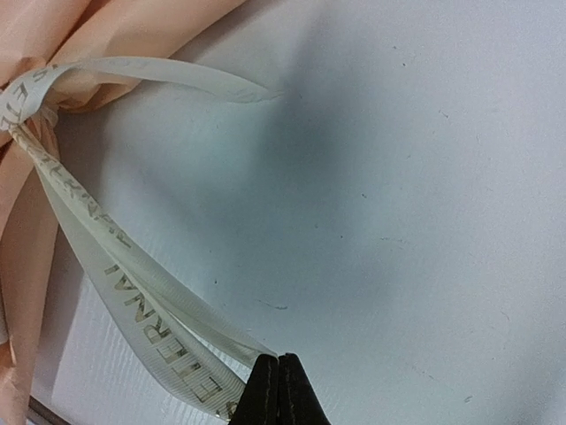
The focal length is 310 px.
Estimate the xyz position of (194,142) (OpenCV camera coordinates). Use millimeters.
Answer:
(-44, -37, 156)

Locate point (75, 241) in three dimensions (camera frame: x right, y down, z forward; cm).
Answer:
(-8.5, 1.2, 11.0)

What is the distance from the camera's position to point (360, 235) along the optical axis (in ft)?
0.515

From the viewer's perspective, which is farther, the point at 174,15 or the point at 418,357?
the point at 418,357

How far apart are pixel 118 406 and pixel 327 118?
0.213 metres

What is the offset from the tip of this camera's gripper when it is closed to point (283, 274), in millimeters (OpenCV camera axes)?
(1, -20, 60)

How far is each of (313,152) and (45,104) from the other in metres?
0.150

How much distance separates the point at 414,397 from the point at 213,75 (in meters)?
0.227

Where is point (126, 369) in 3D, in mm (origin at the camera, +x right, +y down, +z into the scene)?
(-87, 91, 147)

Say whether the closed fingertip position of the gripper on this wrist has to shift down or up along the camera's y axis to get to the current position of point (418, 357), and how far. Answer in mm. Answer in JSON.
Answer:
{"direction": "down", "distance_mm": 35}

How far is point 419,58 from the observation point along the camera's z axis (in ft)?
0.542

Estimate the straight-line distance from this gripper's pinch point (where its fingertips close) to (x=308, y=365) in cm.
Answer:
6.8

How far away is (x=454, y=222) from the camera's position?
0.525 feet

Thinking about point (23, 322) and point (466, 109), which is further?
point (466, 109)

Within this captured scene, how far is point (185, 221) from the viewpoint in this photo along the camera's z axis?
0.153 metres

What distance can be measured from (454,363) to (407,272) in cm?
7.5

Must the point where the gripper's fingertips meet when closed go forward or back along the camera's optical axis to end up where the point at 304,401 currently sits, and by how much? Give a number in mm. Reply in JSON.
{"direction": "back", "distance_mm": 31}

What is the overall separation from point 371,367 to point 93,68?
0.706 feet

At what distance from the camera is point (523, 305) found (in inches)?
6.30

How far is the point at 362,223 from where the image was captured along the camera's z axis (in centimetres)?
15.7

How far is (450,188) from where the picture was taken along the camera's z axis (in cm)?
16.1

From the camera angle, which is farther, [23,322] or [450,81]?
[450,81]

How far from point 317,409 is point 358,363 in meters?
0.107

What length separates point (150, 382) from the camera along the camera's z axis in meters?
0.147

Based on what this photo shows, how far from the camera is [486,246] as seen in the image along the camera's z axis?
16.1cm
